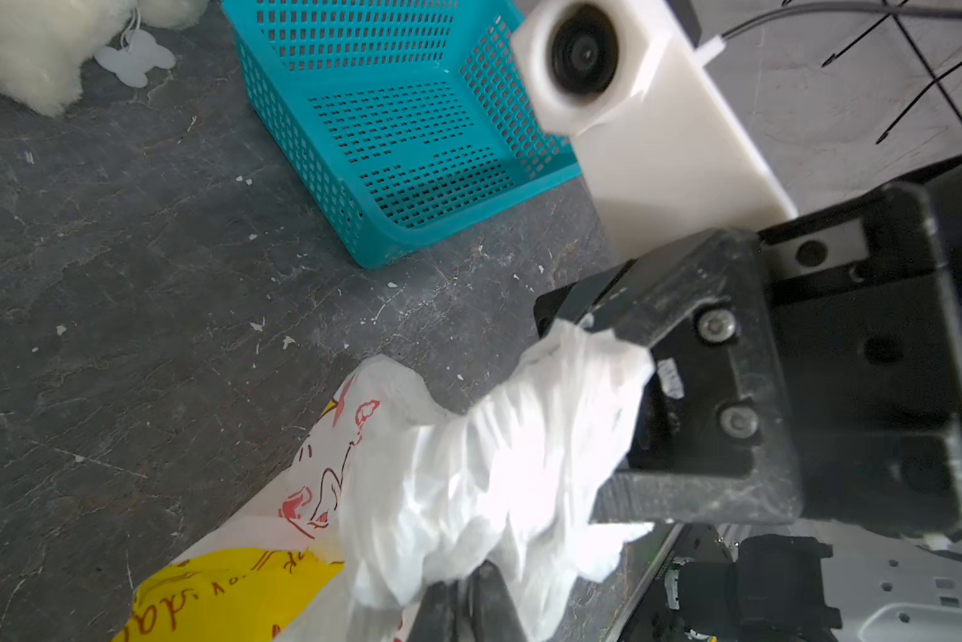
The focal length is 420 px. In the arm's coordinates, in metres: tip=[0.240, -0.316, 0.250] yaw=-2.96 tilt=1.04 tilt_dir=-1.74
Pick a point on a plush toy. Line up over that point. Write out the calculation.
Plush toy: at (23, 40)
Going straight down, the gripper lands at: (464, 592)
Gap right in the image ≈ -0.217 m
Gap up in the image ≈ 0.284 m
Image right, in the arm's axes = (cos(yaw), sin(yaw)) = (cos(-2.96), sin(-2.96)) = (-0.984, -0.181)
Image up, in the arm's axes = (-sin(yaw), cos(yaw)) = (0.181, -0.984)
Move = gap right × image right + gap up × image up = -0.217 × (-0.984, -0.181) + 0.284 × (0.181, -0.984) = (0.265, -0.240) m
Target = tip + move = (0.240, -0.316) + (0.265, -0.240) = (0.505, -0.556) m
Distance to move = √(0.265² + (-0.240)²) = 0.358 m
Lined up before the move (within 0.02 m)? 0.358 ≥ 0.02, so no
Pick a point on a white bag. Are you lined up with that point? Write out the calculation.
White bag: at (446, 492)
Going straight down, the gripper lands at: (464, 592)
Gap right in the image ≈ -0.018 m
Gap up in the image ≈ 0.015 m
Image right, in the arm's axes = (cos(yaw), sin(yaw)) = (cos(-2.96), sin(-2.96)) = (-0.984, -0.181)
Image up, in the arm's axes = (-sin(yaw), cos(yaw)) = (0.181, -0.984)
Move = gap right × image right + gap up × image up = -0.018 × (-0.984, -0.181) + 0.015 × (0.181, -0.984) = (0.020, -0.012) m
Target = tip + move = (0.240, -0.316) + (0.020, -0.012) = (0.260, -0.328) m
Distance to move = √(0.020² + (-0.012)²) = 0.023 m
Lined up (within 0.02 m)? 0.023 ≥ 0.02, so no
